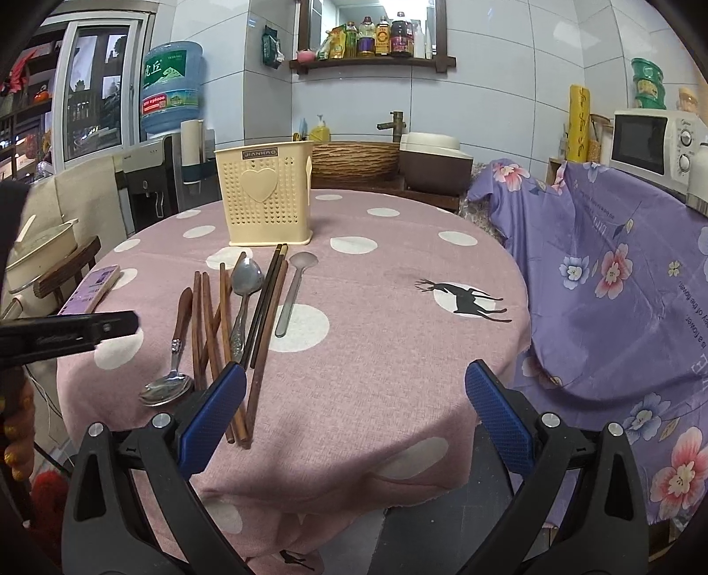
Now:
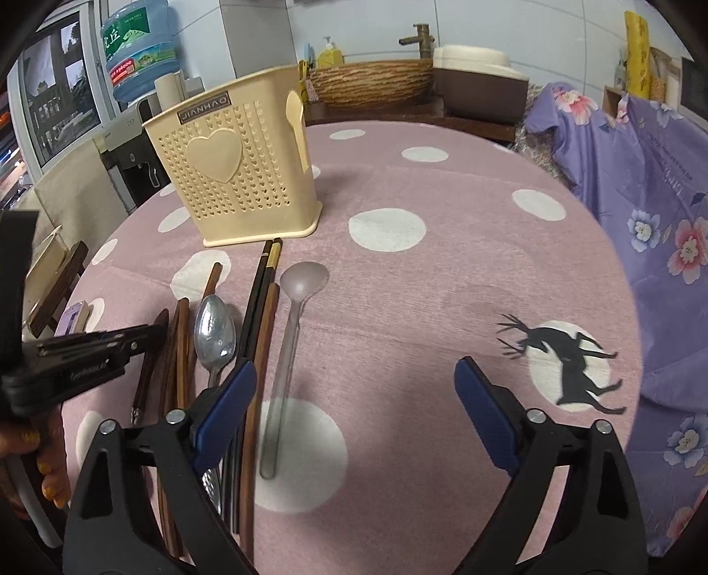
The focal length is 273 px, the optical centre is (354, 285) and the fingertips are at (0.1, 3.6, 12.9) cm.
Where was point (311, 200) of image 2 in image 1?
[308, 225]
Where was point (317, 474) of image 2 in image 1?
[311, 332]
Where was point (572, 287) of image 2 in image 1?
[469, 271]
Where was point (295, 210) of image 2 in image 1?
[299, 227]
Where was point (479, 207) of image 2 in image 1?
[414, 238]
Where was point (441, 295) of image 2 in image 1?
[383, 270]
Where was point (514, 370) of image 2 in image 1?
[424, 296]
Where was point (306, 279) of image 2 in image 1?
[305, 259]
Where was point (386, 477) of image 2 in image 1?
[352, 332]
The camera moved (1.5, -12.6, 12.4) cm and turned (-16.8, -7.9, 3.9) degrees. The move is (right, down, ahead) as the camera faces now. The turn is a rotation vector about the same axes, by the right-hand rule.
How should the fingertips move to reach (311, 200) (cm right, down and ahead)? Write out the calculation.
In image 1: (308, 225)
Lens distortion: small
Corrected for the turn = (308, 225) rotated by (16.8, 7.9, -3.9) degrees = (336, 137)
Disparity in y = 137 - 200 = -63 px
Pixels from centre = 137 - 285 = -148 px
Depth = (focal length × move down - pixels from centre × move ahead) / disparity = (273 × (-12.6) - (-148) × 12.4) / (-63) = (-3439.8 - (-1835.2)) / (-63) = -1604.6 / (-63) = 25.5 cm
Right of the camera ≈ -4.2 cm
Down from the camera ≈ -8.3 cm
Offset = (right, down, depth) - fingertips = (-4.2, -8.3, 25.5) - (0.1, 3.6, 12.9) = (-4.3, -11.9, 12.6) cm
Between the fingers? no
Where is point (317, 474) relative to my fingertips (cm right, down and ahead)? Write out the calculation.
In image 1: (311, 332)
Lens distortion: too large to triangulate
Depth ≈ 11.5 cm
Right of the camera ≈ -1.9 cm
Down from the camera ≈ 9.8 cm
Offset = (right, down, depth) - fingertips = (-1.9, 9.8, 11.5) - (0.1, 3.6, 12.9) = (-2.0, 6.2, -1.4) cm
Between the fingers? no
